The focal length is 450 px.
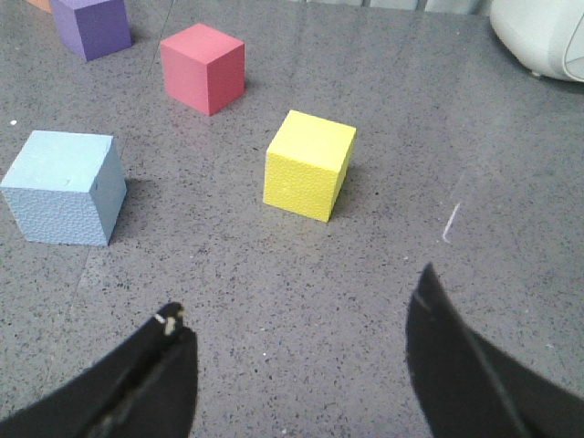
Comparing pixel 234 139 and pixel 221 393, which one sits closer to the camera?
pixel 221 393

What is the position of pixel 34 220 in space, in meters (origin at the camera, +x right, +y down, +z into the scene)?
(-0.185, 0.009, 0.328)

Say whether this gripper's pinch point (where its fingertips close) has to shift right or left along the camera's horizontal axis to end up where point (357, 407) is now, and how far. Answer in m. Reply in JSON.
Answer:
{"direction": "right", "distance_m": 0.040}

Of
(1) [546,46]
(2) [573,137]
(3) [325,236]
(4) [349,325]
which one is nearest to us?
(4) [349,325]

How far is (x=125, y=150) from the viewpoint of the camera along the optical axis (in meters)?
0.43

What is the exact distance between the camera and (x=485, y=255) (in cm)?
37.9

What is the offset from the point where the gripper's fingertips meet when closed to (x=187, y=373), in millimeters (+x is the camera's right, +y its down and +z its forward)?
(-28, 8, -7)

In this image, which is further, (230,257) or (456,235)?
(456,235)

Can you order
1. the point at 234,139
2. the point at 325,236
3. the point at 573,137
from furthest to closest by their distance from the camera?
1. the point at 573,137
2. the point at 234,139
3. the point at 325,236

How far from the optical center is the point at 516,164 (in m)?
0.47

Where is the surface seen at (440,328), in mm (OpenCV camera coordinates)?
(31, 25, 94)

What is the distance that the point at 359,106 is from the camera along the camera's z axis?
51.4cm

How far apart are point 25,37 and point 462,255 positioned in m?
0.55

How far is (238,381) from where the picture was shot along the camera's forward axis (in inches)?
11.32

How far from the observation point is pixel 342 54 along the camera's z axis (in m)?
0.59

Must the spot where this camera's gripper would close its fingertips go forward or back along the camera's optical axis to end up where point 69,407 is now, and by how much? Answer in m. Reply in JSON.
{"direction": "back", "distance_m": 0.046}

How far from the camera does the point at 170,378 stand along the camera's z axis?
0.10m

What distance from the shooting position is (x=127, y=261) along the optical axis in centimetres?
34.2

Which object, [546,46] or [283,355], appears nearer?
[283,355]

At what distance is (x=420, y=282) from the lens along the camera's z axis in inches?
4.54

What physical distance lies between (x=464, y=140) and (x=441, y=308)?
0.43 metres

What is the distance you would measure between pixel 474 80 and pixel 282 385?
46.7 centimetres

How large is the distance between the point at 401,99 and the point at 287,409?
0.38 meters

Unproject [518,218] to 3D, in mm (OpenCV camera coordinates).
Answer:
(209, 9, 413)

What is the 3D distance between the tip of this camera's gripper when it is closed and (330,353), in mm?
203

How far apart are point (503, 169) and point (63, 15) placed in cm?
50.2

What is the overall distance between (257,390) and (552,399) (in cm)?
24.0
